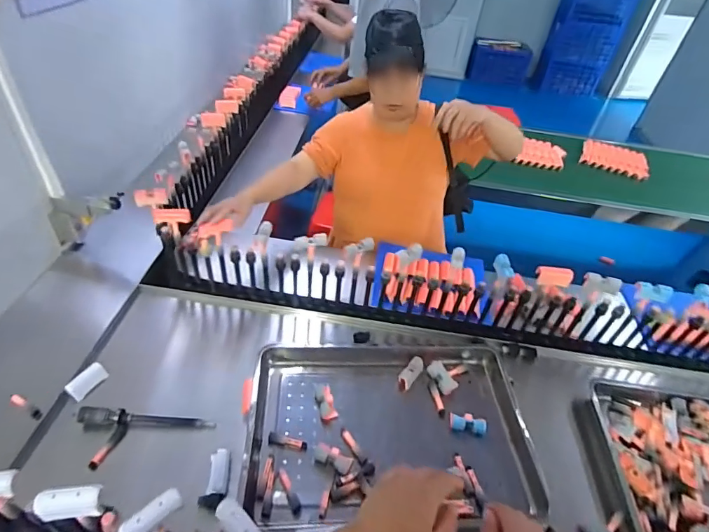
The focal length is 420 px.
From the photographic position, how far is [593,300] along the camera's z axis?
41.22 inches

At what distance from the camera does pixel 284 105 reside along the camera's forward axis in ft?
7.031

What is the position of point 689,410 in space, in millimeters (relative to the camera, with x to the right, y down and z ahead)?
(799, 342, 1028)

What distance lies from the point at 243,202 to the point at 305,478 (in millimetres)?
648

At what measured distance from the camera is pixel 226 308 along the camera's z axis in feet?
4.076

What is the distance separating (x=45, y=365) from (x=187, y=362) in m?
0.366

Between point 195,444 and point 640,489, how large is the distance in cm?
92.7

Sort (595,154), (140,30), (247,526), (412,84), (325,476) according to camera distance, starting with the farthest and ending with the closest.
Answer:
(595,154), (140,30), (412,84), (325,476), (247,526)

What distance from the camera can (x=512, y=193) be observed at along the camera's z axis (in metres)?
2.705

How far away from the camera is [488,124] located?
1.162 m

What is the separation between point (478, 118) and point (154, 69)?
1.243 m

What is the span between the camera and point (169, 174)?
1199 mm

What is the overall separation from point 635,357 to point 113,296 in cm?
152.2

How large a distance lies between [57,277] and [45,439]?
0.502 meters

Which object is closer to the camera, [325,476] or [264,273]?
[325,476]

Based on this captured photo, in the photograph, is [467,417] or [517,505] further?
[467,417]

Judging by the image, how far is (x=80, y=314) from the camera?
1222 millimetres

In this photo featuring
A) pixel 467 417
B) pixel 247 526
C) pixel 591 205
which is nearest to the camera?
pixel 247 526

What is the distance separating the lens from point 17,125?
99.5cm

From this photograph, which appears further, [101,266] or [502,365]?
[101,266]

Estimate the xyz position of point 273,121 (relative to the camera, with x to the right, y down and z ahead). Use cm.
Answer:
(-40.0, -71.8, 205.7)

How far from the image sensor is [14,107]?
0.974 metres

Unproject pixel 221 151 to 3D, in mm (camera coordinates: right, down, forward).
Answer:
(-495, -429, 1558)
